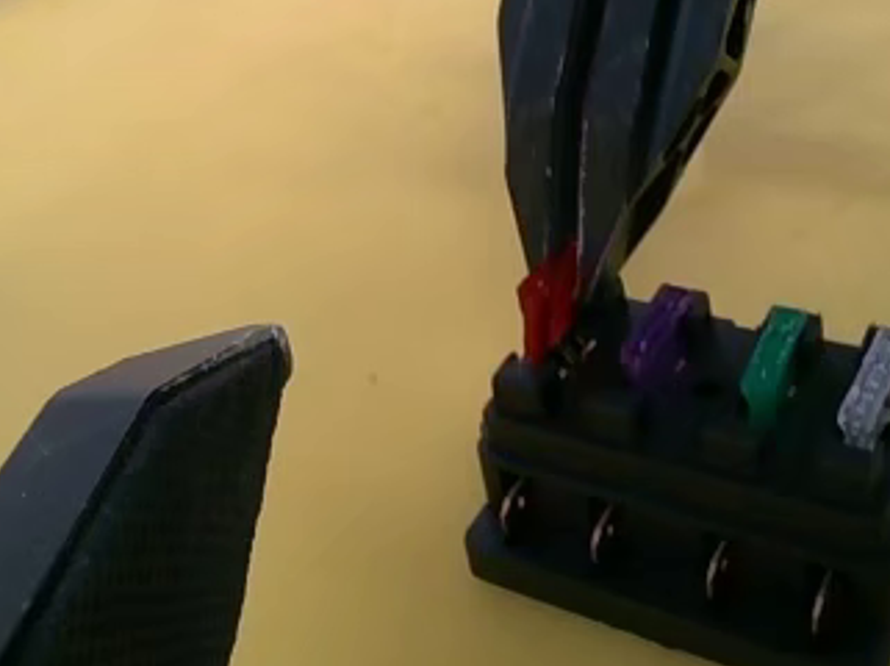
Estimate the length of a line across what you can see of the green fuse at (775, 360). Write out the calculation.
Real span ≈ 1.8 cm
Edge pixels: (751, 419), (795, 311)
Span in pixels = sqrt((795 - 751)^2 + (419 - 311)^2) = 117 px
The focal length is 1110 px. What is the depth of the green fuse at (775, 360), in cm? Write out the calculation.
Depth = focal length * real span / span in pixels = 1110 * 1.8 / 117 = 17.1 cm
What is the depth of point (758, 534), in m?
0.155
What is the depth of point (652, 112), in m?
0.156
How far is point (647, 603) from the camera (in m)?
0.161
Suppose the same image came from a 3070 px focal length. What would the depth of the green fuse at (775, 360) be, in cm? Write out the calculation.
Depth = focal length * real span / span in pixels = 3070 * 1.8 / 117 = 47.2 cm
